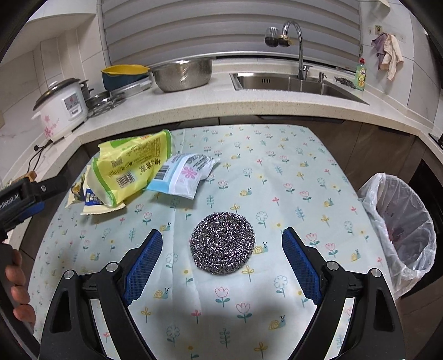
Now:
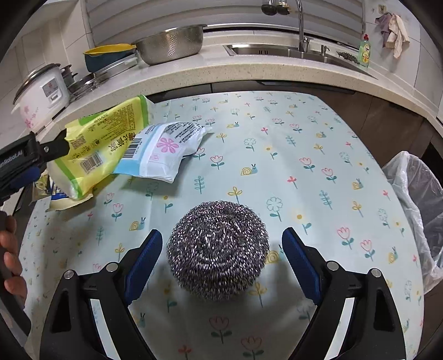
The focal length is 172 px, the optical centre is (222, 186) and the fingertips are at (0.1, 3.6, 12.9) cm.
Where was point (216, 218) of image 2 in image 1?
[223, 221]
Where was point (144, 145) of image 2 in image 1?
[172, 171]
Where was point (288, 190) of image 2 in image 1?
[272, 207]
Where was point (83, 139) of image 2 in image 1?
[121, 161]
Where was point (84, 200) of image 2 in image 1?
[118, 207]
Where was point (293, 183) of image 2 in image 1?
[276, 202]
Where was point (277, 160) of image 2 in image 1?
[266, 185]
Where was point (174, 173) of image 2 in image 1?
[193, 192]
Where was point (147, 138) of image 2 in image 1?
[174, 166]
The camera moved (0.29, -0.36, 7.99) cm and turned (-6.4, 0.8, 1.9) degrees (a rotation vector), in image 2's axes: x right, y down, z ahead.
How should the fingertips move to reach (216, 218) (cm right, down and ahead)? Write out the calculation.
In image 1: (223, 221)
Lens distortion: too large to triangulate
Depth ≈ 12.1 cm
Right of the camera = (x − centre x) × depth ÷ focal length = (216 − 222) × 12.1 ÷ 172 = -0.4 cm
Down from the camera = (y − centre y) × depth ÷ focal length = (218 − 186) × 12.1 ÷ 172 = 2.3 cm
From the fingertips = (right, down, depth) − fingertips = (-0.4, 2.3, 12.1) − (0.1, 3.6, 12.9) = (-0.5, -1.3, -0.8) cm
Between the fingers? maybe
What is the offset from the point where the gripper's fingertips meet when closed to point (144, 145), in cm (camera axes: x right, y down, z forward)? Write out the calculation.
In image 1: (172, 171)
Lens distortion: too large to triangulate
Depth ≈ 16.9 cm
Right of the camera ≈ -8.4 cm
Down from the camera ≈ -4.4 cm
From the fingertips = (right, down, depth) − fingertips = (-8.4, -4.4, 16.9) − (0.1, 3.6, 12.9) = (-8.5, -8.0, 4.0) cm
Between the fingers? no
